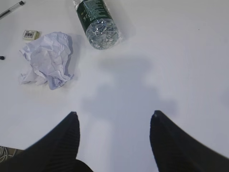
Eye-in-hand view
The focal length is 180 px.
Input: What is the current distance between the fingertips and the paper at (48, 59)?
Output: Roughly 238 millimeters.
